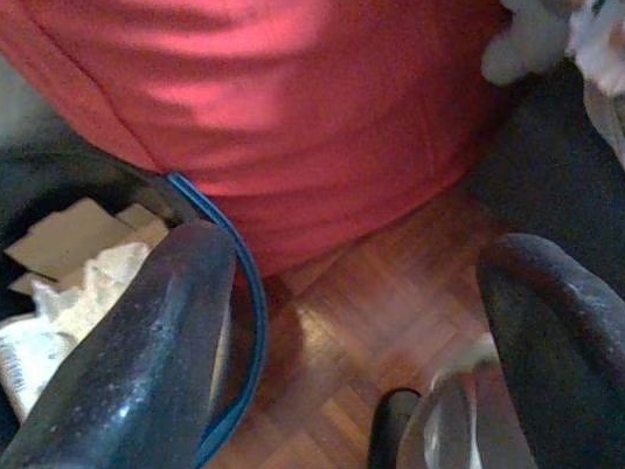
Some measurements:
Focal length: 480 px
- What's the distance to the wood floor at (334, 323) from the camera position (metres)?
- About 0.590 m.
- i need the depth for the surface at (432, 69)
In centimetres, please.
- Looks like 44.6 cm.
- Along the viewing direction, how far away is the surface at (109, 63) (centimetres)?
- About 23.1 cm.
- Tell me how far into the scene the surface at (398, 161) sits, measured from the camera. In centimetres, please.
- The surface at (398, 161) sits about 50.3 cm away.
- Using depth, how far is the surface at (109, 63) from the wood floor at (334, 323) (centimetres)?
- Straight line: 42.8 cm.
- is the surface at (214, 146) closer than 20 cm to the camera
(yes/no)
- no
